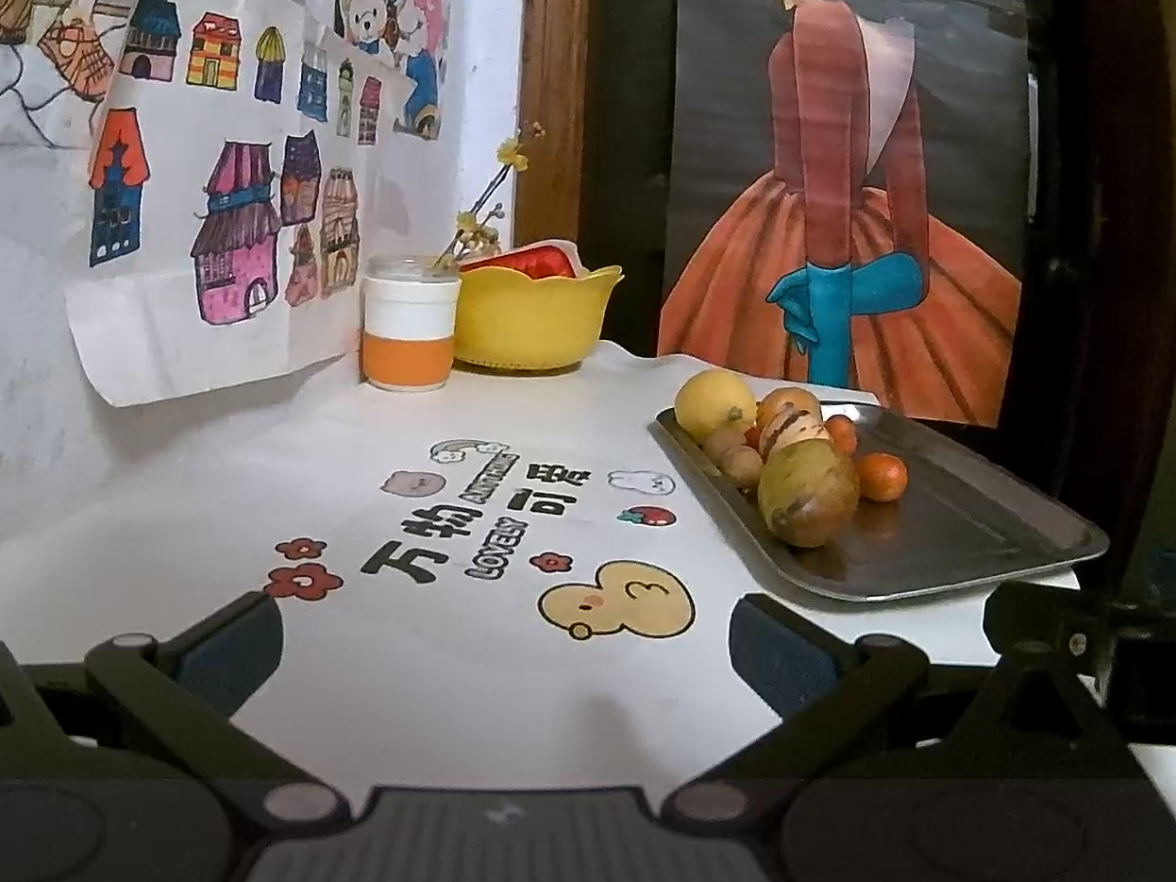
Let me know the depth of the big yellow lemon at (716, 398). Report lengths in cm. approximately 45.5 centimeters
How wide should I open the fingers to get around the big yellow lemon at (716, 398) in cm? approximately 5.6 centimeters
Which is at less depth: the cup at (407, 296) or the metal tray at (968, 526)? the metal tray
The cup at (407, 296) from the metal tray at (968, 526), distance in cm? approximately 44.1 centimeters
